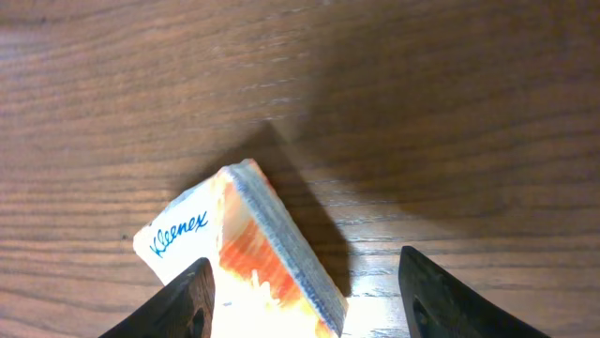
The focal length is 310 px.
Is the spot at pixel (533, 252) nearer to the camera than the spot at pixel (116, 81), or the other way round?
Going with the spot at pixel (533, 252).
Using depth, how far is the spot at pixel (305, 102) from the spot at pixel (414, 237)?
I'd say 6.7cm.
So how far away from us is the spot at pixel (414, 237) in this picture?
11.6cm.
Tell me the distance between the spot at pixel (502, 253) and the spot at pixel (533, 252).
Estimated: 1.0cm.
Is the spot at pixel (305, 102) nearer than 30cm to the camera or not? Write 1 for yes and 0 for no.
1
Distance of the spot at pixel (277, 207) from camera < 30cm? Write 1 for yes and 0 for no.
1
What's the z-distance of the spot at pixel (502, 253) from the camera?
Estimated at 10.9cm.
